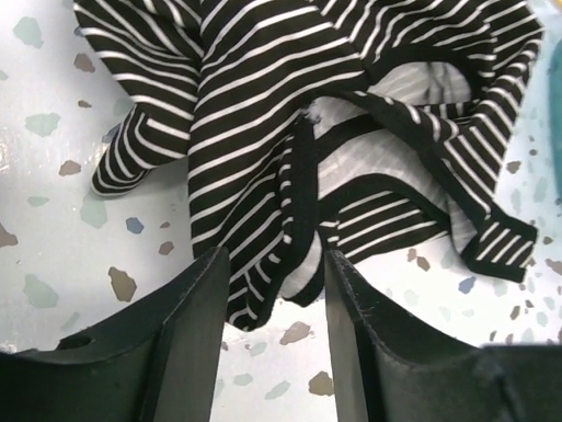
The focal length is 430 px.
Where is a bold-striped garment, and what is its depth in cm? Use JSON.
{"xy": [334, 69], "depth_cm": 20.9}
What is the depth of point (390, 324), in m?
0.084
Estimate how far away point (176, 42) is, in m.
0.207
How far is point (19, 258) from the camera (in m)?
0.201
